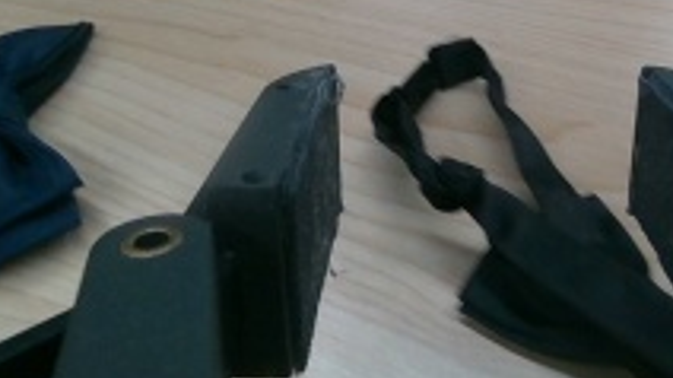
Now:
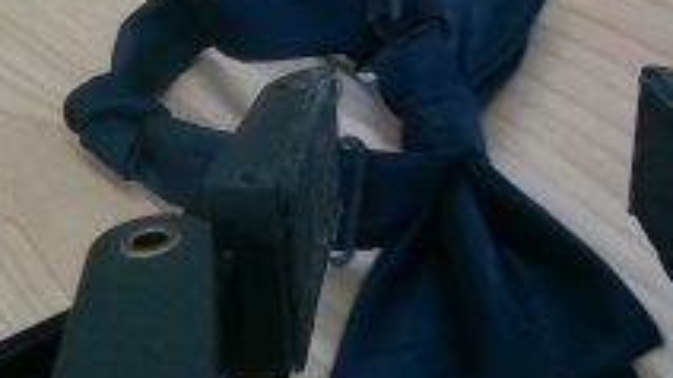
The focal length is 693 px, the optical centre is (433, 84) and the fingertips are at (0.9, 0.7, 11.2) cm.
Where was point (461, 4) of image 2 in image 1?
[29, 47]
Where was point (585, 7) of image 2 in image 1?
[121, 36]
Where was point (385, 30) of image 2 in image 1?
out of view
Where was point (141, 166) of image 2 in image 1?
out of view
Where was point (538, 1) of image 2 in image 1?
[82, 38]
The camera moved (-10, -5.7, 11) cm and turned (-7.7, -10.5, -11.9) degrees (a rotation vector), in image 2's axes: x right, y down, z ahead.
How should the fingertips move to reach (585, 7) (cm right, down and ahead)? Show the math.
Same point in image 1: (121, 36)
Lens distortion: small
Corrected for the turn = (121, 36) rotated by (7.7, 10.5, 11.9) degrees = (283, -102)
Parallax in x = 283 − 585 = -302 px
Pixels from centre = 283 − 433 = -150 px
Depth = (focal length × move right − pixels from centre × move ahead) ÷ parallax = (693 × (-10) − (-150) × 11) ÷ (-302) = (-6930 − (-1650)) ÷ (-302) = -5280 ÷ (-302) = 17.5 cm
Right of the camera = (x − centre x) × depth ÷ focal length = (585 − 433) × 17.5 ÷ 693 = 3.8 cm
Down from the camera = (y − centre y) × depth ÷ focal length = (7 − 84) × 17.5 ÷ 693 = -1.9 cm
Offset = (right, down, depth) − fingertips = (3.8, -1.9, 17.5) − (0.9, 0.7, 11.2) = (2.9, -2.6, 6.3) cm
If I closed now, would that point be between the fingertips? no
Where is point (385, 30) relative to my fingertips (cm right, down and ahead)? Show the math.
Same point in image 1: out of view, so can't triangulate
Depth by eye ≈ 14.9 cm
Right of the camera = (x − centre x) × depth ÷ focal length = (385 − 433) × 14.9 ÷ 693 = -1.0 cm
Down from the camera = (y − centre y) × depth ÷ focal length = (30 − 84) × 14.9 ÷ 693 = -1.2 cm
Offset = (right, down, depth) − fingertips = (-1.0, -1.2, 14.9) − (0.9, 0.7, 11.2) = (-1.9, -1.9, 3.7) cm
If I closed now, would that point be between the fingertips? no
